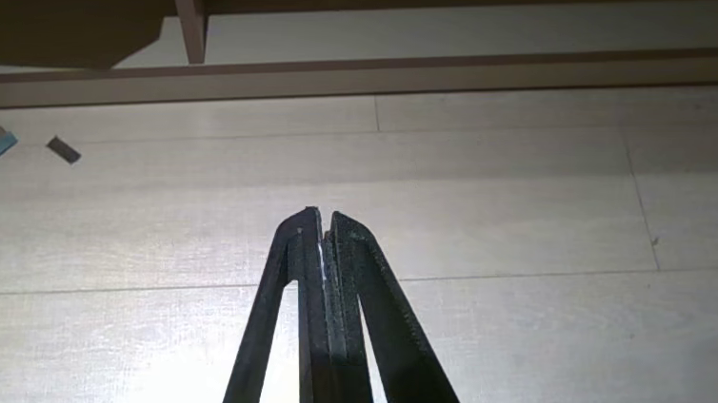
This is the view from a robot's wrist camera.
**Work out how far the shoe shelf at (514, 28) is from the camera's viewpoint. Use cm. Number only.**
79.5

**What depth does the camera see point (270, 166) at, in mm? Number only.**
761

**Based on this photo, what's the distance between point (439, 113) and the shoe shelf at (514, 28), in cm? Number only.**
12.9

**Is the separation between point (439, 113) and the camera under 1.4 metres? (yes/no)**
yes

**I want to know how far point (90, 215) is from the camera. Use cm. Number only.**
70.6

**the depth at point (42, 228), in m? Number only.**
0.691

